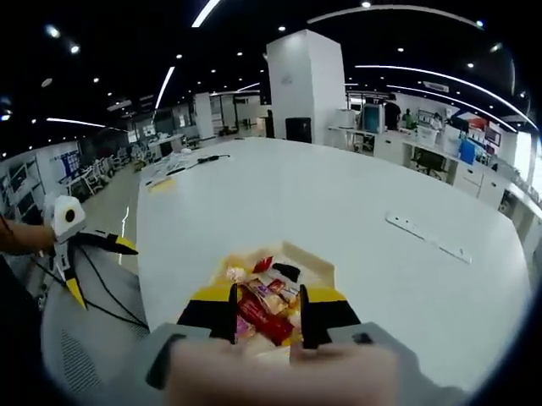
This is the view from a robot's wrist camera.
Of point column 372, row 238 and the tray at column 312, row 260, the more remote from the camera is point column 372, row 238.
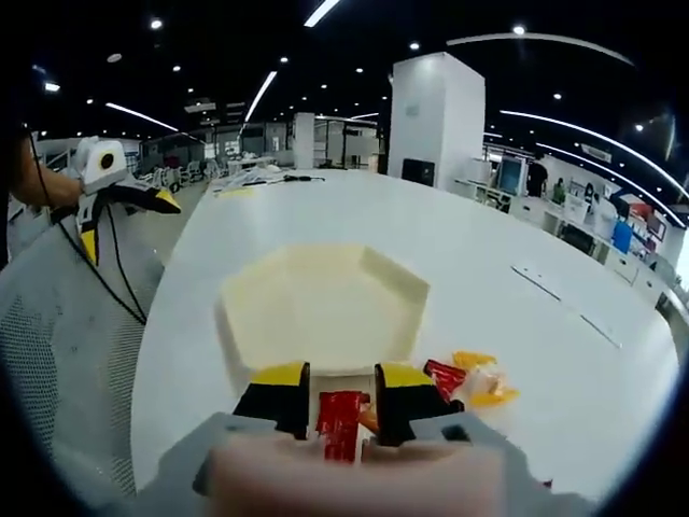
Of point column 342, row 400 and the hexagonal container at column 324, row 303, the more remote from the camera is the hexagonal container at column 324, row 303.
